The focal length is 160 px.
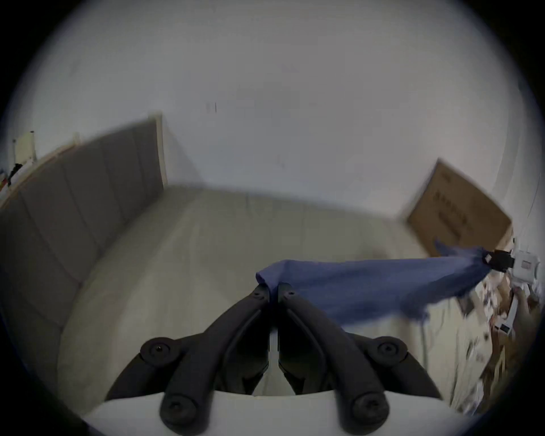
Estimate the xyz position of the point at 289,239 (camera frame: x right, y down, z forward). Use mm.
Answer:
(56, 71, 533)

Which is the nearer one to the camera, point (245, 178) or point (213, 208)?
point (213, 208)

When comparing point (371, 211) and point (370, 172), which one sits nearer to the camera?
point (370, 172)

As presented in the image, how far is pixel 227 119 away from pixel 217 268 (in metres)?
0.575

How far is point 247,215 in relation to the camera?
1.987 feet

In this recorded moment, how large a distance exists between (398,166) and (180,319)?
1.062 meters

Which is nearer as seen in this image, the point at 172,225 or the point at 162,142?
the point at 172,225

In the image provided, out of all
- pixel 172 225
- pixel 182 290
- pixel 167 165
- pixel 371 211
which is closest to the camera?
pixel 182 290

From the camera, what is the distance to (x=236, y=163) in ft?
2.280

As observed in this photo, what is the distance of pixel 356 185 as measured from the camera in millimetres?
735

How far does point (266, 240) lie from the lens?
513mm

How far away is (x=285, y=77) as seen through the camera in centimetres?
46.4

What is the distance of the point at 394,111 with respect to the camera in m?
0.483

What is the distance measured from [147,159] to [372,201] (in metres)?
1.139

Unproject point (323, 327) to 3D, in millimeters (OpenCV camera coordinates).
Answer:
(23, 49, 60)

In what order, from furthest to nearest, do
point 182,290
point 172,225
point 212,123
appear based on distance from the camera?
point 212,123 → point 172,225 → point 182,290

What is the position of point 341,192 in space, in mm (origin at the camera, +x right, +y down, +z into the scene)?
(350, -133, 766)

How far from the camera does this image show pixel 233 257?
440mm

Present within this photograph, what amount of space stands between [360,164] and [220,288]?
2.491 ft

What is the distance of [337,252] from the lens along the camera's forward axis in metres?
0.519

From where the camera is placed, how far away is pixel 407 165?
0.638 metres

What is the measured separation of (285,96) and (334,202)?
558mm

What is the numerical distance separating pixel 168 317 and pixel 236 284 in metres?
0.187
